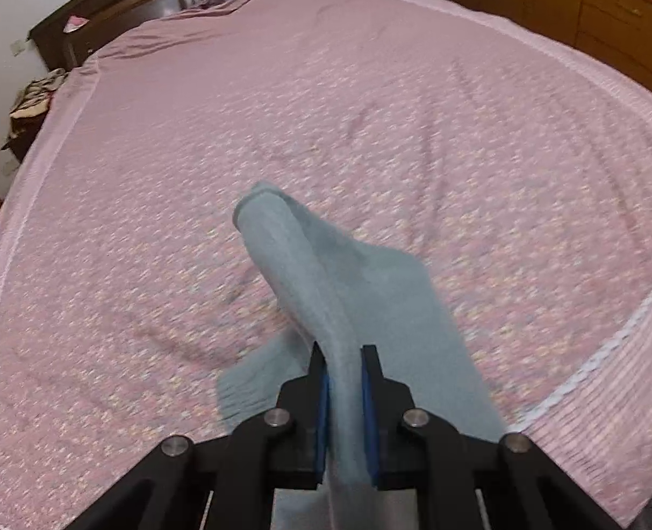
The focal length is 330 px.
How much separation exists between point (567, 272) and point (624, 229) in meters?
0.115

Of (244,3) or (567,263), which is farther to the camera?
(244,3)

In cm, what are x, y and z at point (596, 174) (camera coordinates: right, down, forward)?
(32.7, -11.1, 29.1)

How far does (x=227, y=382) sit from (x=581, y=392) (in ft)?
0.902

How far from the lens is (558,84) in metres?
0.417

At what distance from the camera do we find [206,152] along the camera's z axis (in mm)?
439

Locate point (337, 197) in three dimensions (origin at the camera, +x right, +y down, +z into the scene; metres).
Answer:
(0.012, -0.069, 0.333)

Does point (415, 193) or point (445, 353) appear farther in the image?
point (415, 193)

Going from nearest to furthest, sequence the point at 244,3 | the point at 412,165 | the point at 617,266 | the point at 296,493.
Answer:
the point at 296,493 → the point at 617,266 → the point at 412,165 → the point at 244,3

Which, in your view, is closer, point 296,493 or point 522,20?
point 296,493

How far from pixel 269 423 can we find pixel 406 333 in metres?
0.167

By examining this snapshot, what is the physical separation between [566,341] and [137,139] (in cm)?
71.4

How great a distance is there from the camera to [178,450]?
0.063 meters

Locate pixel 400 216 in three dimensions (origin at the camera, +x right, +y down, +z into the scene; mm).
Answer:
(69, -45, 304)

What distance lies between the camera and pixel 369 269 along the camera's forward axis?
26.2 cm

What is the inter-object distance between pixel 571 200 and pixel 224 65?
2.512 feet

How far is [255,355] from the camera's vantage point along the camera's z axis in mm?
247

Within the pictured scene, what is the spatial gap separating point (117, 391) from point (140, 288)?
0.113 m

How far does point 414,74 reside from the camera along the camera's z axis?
47.2cm

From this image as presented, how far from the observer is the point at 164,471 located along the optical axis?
0.183ft

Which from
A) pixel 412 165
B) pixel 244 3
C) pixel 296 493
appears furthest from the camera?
pixel 244 3

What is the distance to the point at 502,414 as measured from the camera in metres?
0.190

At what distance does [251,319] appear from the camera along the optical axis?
0.885 feet
